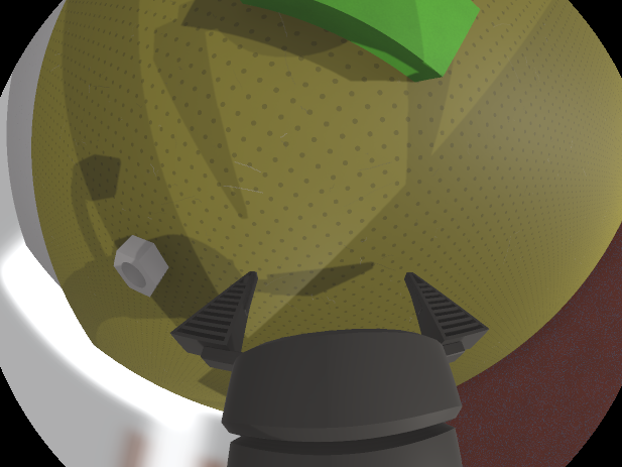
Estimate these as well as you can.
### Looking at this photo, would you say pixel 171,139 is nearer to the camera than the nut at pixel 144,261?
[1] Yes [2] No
[1] Yes

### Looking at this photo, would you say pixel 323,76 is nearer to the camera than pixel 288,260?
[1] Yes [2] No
[1] Yes

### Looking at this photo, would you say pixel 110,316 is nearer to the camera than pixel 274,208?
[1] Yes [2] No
[2] No

